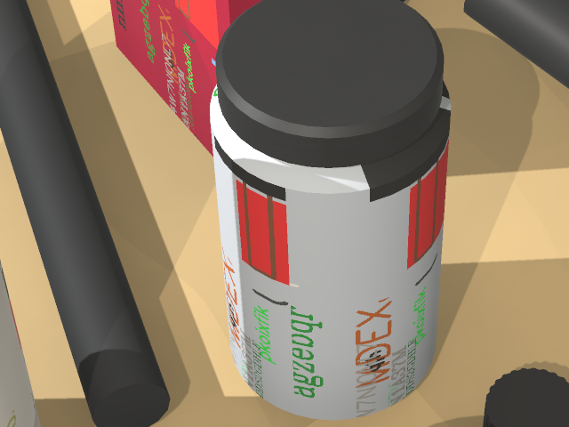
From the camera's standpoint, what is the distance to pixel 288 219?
0.431 meters

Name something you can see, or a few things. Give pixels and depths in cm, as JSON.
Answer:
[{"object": "jar", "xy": [331, 200], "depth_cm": 42.2}]

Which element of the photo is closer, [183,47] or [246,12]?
[246,12]

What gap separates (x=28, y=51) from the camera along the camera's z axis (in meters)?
0.592

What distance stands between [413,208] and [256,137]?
5.1 cm

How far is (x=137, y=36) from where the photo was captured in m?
0.601

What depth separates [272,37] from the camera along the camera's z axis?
43.3 cm

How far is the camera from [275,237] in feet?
1.441

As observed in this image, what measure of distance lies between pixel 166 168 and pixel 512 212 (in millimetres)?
127

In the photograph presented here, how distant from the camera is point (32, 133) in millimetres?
560

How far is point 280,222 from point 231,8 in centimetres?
10.4

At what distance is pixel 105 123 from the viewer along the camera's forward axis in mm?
599

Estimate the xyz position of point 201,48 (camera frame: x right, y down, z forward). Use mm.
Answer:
(-29, -57, 547)

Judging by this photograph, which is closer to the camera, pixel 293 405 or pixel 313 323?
pixel 313 323

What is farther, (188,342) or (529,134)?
(529,134)

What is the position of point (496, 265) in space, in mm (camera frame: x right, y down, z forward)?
(73, 18, 545)

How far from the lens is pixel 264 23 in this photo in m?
0.438

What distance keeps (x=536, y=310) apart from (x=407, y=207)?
11.4cm
